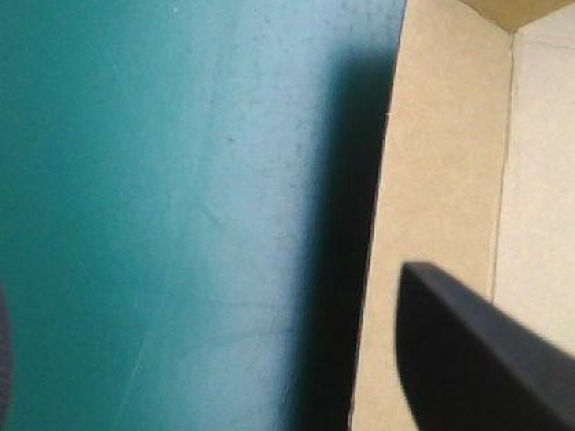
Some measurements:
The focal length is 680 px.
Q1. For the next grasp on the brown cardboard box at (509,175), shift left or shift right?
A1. right

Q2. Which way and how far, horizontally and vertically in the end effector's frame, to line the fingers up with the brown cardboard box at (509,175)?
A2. Move 16.4 centimeters to the right and 7.1 centimeters down.

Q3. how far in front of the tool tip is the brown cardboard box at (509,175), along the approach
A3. That'd be 22.4 centimeters.

